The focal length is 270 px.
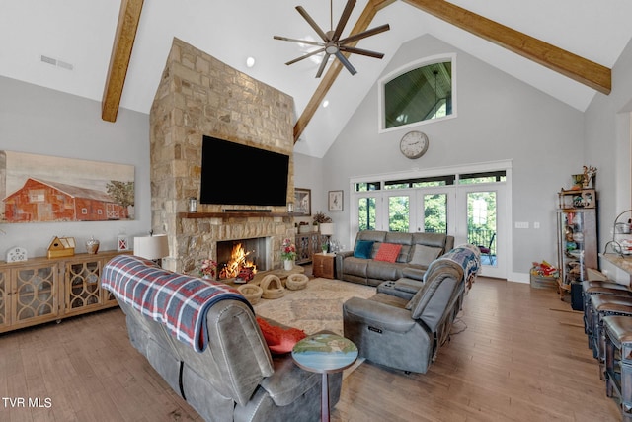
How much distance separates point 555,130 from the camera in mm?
5008

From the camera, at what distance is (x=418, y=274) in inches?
150

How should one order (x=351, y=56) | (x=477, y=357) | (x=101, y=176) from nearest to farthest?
(x=477, y=357) → (x=101, y=176) → (x=351, y=56)

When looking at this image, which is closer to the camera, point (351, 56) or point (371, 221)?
point (351, 56)

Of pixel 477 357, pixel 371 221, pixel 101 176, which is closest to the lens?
pixel 477 357

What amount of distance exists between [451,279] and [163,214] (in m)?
4.25

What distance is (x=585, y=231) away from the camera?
4020 millimetres

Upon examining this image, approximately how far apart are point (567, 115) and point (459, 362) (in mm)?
5049

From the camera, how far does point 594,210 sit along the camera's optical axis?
398 centimetres

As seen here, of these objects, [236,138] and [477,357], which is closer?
[477,357]

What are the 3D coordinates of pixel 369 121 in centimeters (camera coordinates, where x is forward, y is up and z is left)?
(741, 245, -147)

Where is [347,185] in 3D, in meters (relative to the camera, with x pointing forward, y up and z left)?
(7.88, 0.74, -0.90)

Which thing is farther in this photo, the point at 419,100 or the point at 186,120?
the point at 419,100

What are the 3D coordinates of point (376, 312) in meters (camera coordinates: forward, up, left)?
(2.37, -0.88, -0.53)

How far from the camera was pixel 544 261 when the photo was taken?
5.05 metres

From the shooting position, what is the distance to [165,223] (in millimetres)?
4355

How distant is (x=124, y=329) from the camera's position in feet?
10.9

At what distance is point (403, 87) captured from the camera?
7.12m

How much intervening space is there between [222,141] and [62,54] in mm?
2238

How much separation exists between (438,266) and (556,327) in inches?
87.9

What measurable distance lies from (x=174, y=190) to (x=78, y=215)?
4.29 ft

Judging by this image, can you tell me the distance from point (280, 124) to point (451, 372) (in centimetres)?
533

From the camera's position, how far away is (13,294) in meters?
3.17
